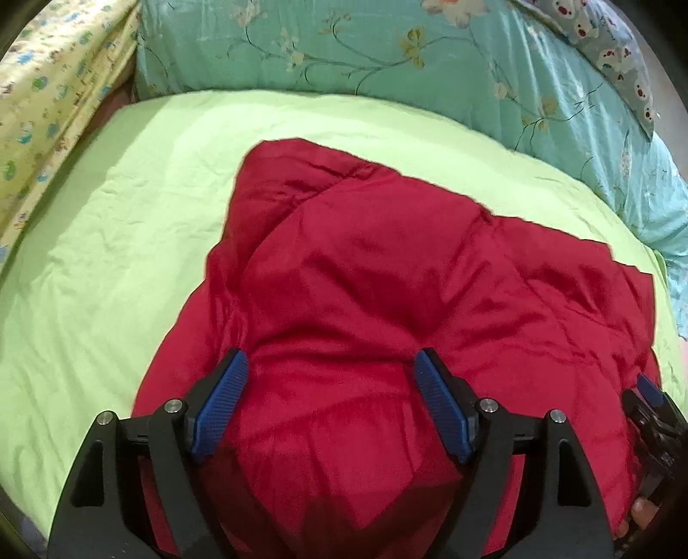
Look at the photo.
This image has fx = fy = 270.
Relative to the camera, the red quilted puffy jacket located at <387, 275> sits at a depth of 12 cm.
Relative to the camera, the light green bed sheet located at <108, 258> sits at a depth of 19 cm.
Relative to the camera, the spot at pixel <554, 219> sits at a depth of 29 cm.
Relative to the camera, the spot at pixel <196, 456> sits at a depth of 6 cm.
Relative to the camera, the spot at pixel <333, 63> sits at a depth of 30 cm.
